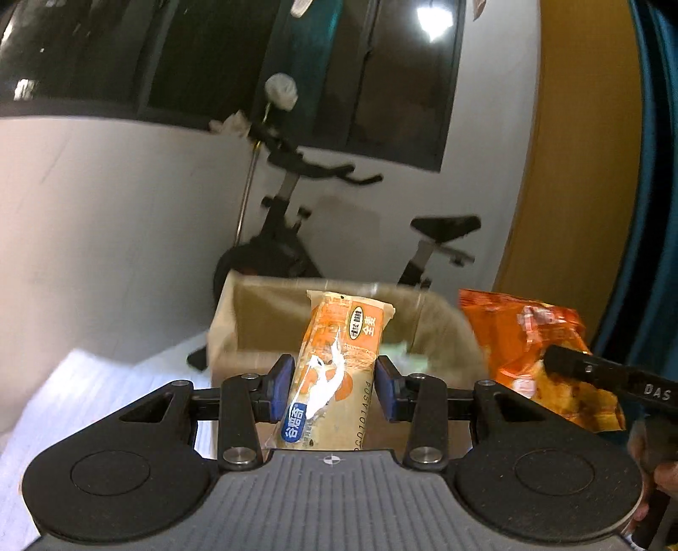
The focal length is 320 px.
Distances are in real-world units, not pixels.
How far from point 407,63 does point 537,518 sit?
1622 millimetres

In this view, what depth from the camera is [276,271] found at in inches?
48.33

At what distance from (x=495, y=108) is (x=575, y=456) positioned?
54.12 inches

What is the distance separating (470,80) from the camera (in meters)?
1.036

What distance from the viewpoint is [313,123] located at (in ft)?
4.997

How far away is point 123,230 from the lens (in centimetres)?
93.8

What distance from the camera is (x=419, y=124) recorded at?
1.234 metres

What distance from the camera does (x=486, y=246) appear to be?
3.793 ft

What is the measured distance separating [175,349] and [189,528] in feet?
5.001

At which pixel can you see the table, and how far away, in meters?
(85, 389), 0.379 meters

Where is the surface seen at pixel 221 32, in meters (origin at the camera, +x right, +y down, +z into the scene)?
(-0.542, -1.231, 1.096)

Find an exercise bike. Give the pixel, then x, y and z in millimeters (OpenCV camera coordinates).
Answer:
(296,221), at (-146, -255, 1219)

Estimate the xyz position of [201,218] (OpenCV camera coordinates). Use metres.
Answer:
(-0.582, -0.301, 1.295)

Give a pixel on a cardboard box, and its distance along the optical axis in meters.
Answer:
(250, 313), 0.394 meters

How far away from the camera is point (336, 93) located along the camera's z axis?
143.3cm

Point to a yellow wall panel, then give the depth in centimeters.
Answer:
[584, 169], 52.0 centimeters

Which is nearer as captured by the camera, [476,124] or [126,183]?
[126,183]

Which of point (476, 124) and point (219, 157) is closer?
point (476, 124)

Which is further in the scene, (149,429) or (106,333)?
(106,333)

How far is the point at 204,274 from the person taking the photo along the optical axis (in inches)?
55.39

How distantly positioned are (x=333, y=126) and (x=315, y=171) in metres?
0.721
